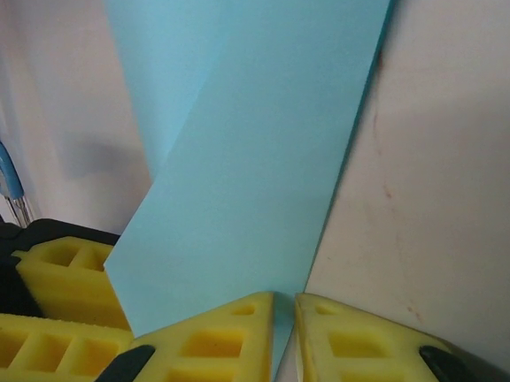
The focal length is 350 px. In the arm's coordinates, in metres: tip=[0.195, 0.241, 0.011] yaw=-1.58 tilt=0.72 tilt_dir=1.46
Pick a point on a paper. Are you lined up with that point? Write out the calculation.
Paper: pixel (227, 225)
Going straight down, the gripper lands at: (286, 309)
Offset right in the image ≈ -0.012 m
Offset up in the image ≈ 0.026 m
Image right, in the arm's axes = (cos(yaw), sin(yaw)) = (cos(-1.58), sin(-1.58)) = (-0.009, -1.000)
Image up, in the arm's axes = (-sin(yaw), cos(yaw)) = (1.000, -0.009)
Move = offset right × image right + offset up × image up = -0.012 × (-0.009, -1.000) + 0.026 × (1.000, -0.009) = (0.026, 0.012) m
Goal = tip + move = (0.195, 0.241) + (0.026, 0.012) = (0.221, 0.253) m
Length of the move = √(0.026² + 0.012²) = 0.029 m
Lined up (within 0.02 m)? 0.029 ≥ 0.02, so no
